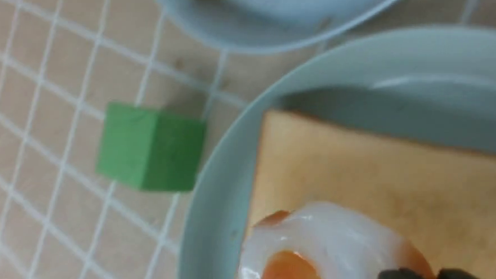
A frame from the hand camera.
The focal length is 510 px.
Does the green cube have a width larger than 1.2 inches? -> Yes.
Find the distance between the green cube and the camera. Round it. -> Approx. 9 inches.
